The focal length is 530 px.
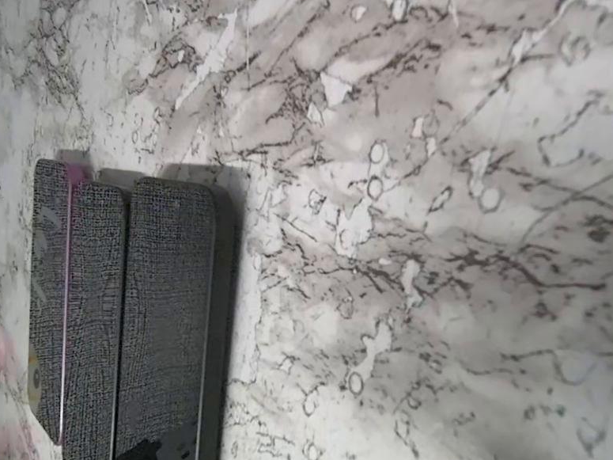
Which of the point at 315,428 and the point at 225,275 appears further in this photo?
the point at 225,275

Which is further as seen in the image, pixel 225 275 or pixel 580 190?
pixel 225 275

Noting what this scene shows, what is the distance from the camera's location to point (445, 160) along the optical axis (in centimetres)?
11.9

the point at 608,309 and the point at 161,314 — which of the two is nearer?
the point at 608,309

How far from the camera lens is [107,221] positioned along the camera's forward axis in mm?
244

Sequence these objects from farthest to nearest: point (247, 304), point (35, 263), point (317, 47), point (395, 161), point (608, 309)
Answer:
1. point (35, 263)
2. point (247, 304)
3. point (317, 47)
4. point (395, 161)
5. point (608, 309)

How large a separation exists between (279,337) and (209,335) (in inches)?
1.08

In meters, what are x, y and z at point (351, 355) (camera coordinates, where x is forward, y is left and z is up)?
(0.136, -0.012, -0.031)

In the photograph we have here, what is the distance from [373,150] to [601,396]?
0.07 metres

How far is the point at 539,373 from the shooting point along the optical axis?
0.10 m

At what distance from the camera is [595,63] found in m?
0.10

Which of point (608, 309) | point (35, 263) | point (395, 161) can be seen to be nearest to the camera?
point (608, 309)

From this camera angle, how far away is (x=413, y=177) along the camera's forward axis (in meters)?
0.13

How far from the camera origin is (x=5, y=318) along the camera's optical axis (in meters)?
0.42

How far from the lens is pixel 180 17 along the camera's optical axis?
222mm

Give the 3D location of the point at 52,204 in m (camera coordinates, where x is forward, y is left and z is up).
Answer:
(0.303, 0.138, 0.011)

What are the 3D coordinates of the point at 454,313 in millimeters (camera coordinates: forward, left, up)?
(114, -33, -17)

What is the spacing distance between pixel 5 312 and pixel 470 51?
41.9 cm

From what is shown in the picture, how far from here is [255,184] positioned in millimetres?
176

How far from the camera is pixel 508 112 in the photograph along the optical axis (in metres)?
0.11

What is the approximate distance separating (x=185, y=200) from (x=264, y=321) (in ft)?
0.17

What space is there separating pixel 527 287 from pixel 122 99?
0.22 meters

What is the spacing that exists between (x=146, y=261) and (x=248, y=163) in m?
0.06
